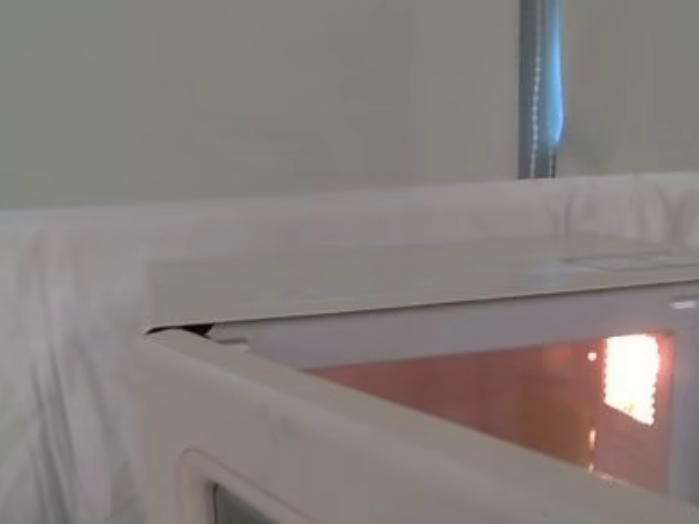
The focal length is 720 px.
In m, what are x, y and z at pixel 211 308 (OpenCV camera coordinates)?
(-0.069, 0.024, 0.354)

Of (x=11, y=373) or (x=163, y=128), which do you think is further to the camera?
(x=163, y=128)

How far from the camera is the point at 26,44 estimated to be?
2.790 ft

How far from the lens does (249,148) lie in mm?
930

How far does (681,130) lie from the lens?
1.072 meters

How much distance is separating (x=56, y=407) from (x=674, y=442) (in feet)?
1.762

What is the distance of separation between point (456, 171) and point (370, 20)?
0.754ft

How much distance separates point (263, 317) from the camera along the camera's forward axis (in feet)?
1.102

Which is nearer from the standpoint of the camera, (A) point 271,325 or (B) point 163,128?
(A) point 271,325

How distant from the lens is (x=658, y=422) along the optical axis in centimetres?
41.8

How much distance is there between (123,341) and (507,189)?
0.424 meters

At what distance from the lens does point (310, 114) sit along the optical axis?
946 millimetres

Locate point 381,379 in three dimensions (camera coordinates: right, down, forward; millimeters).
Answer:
(17, 64, 388)

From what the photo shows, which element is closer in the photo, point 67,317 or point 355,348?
point 355,348

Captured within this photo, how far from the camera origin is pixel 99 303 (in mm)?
673

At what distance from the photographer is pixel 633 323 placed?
0.395 metres

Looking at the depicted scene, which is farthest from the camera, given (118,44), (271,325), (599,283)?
(118,44)

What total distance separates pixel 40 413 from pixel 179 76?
45.2 cm

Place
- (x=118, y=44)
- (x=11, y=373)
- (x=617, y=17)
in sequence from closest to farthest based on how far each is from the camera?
(x=11, y=373)
(x=118, y=44)
(x=617, y=17)

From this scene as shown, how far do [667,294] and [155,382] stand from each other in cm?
27.9

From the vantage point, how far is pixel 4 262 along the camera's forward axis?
649mm

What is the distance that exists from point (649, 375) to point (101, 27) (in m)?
0.742

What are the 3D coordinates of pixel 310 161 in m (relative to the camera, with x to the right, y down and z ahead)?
(-0.052, -0.131, 0.951)
